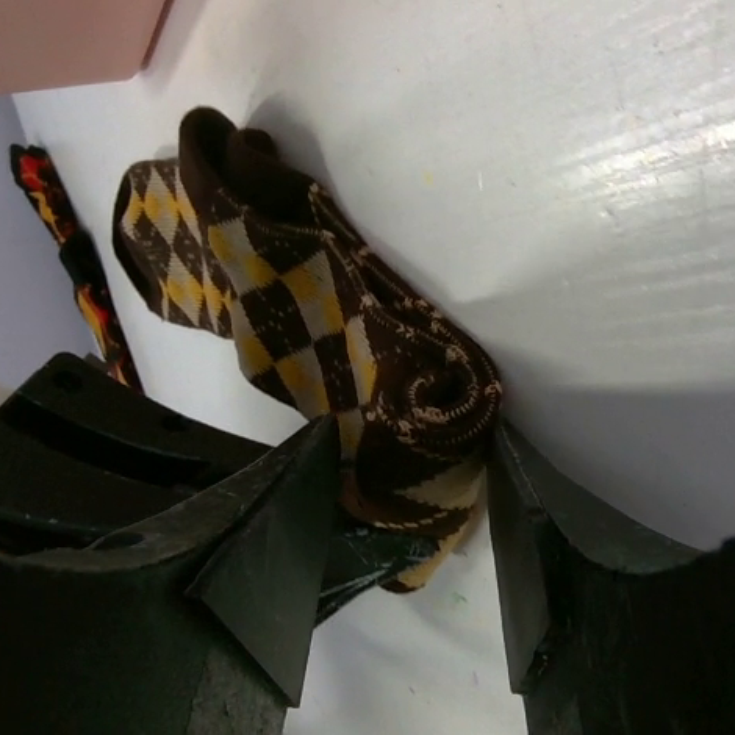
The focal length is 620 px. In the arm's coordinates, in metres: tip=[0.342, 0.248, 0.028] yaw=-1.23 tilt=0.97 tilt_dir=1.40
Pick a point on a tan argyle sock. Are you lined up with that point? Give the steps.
Tan argyle sock: at (235, 246)
Spot straight below the gripper: (411, 432)
Gap right in the image: about -0.073 m
Gap up in the image: about 0.031 m
Image right, in the arm's axes = (cos(yaw), sin(yaw)) = (cos(-1.23), sin(-1.23)) = (0.334, -0.942)
Image up, in the arm's axes = (-sin(yaw), cos(yaw)) = (0.942, 0.334)
Move = gap right * image right + gap up * image up = -0.073 * (0.334, -0.942) + 0.031 * (0.942, 0.334) = (0.005, 0.079) m
New position = tip + move = (0.342, 0.248) + (0.005, 0.079) = (0.347, 0.327) m
Distance to move = sqrt(0.005^2 + 0.079^2) = 0.079 m
Lined up (within 0.02 m)? 0.079 >= 0.02, so no
